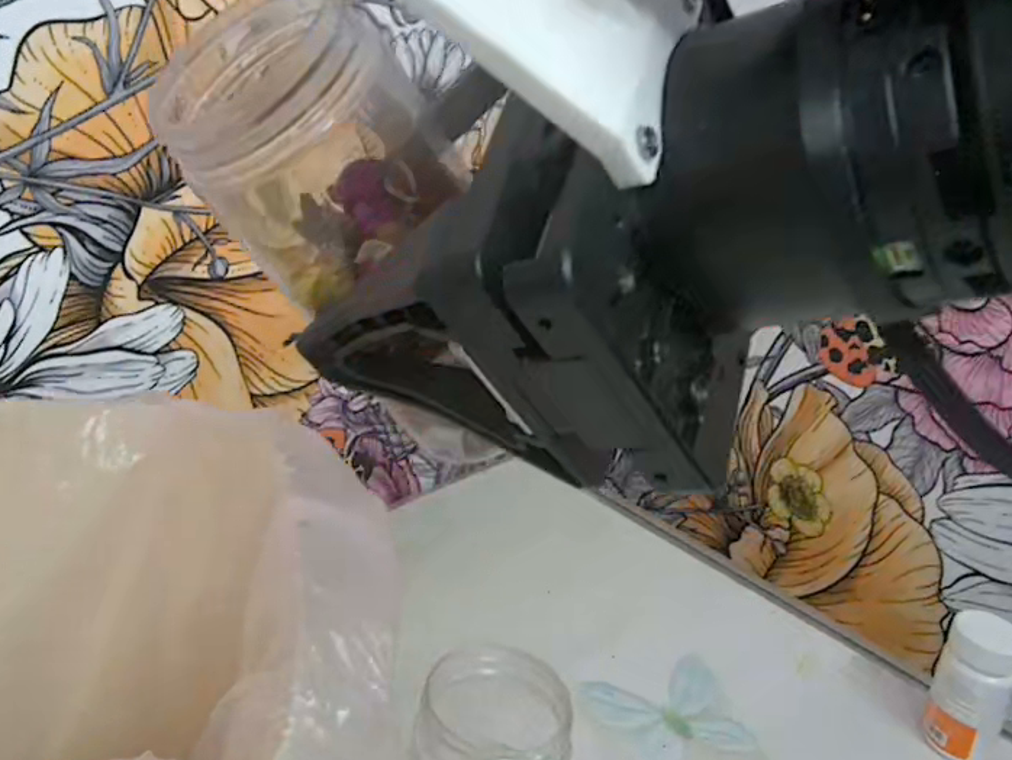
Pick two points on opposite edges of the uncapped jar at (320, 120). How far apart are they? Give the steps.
Actual size ≈ 5.4 cm
Opposite edges: (214, 211), (398, 56)
Size in pixels = √((398 - 214)² + (211 - 56)²) = 241 px
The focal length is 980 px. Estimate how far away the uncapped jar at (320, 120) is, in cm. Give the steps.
Distance = focal length · actual size / size in pixels = 980 · 5.4 / 241 = 22.0 cm
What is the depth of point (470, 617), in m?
0.71
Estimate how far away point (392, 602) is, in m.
0.29
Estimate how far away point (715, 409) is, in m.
0.20
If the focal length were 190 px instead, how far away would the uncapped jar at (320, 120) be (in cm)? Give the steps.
Distance = focal length · actual size / size in pixels = 190 · 5.4 / 241 = 4.3 cm
